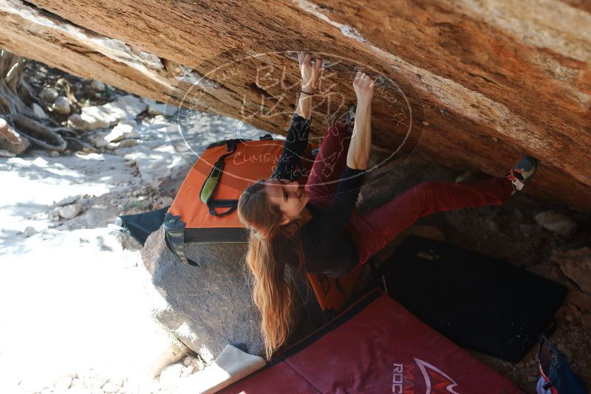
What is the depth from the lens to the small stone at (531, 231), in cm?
334.0
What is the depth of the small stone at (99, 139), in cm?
737.1
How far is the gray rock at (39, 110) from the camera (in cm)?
758.6
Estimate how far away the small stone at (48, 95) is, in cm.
798.0
